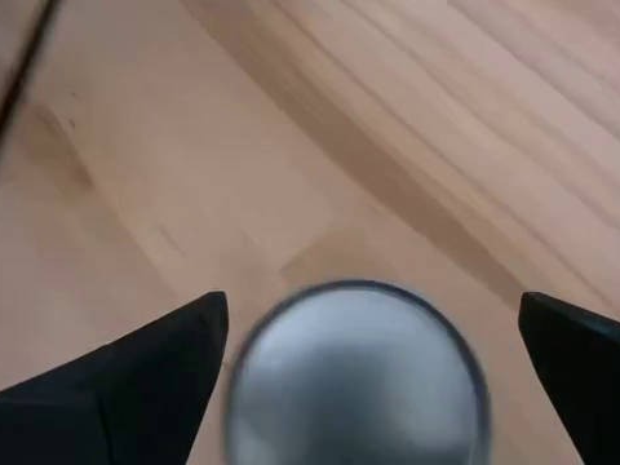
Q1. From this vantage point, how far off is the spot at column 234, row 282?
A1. Approx. 22.0cm

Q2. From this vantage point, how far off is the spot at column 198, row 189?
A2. Approx. 24.0cm

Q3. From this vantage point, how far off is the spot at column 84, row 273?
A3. Approx. 22.4cm

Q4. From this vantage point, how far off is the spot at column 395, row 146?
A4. Approx. 24.8cm

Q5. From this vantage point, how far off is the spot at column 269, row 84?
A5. Approx. 26.6cm

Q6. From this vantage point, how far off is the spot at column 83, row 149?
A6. Approx. 25.2cm

